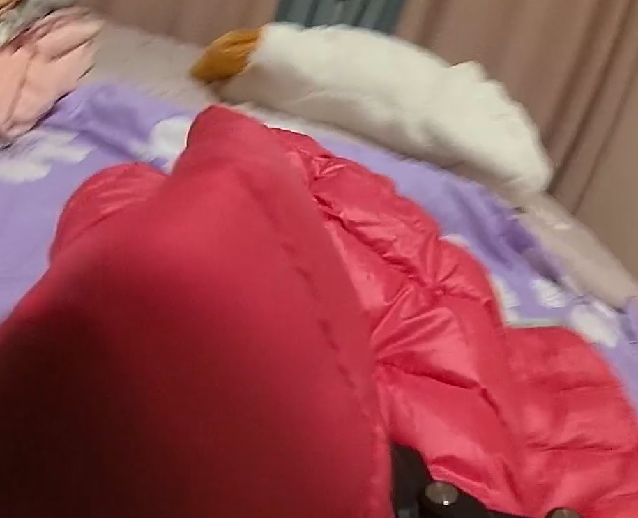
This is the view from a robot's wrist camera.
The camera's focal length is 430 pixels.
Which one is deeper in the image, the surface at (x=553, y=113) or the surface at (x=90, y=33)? the surface at (x=553, y=113)
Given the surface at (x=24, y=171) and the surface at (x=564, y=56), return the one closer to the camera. the surface at (x=24, y=171)
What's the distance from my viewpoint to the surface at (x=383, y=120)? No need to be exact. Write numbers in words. fifty-nine centimetres
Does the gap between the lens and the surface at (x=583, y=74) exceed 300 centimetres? no
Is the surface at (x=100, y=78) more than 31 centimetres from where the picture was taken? yes
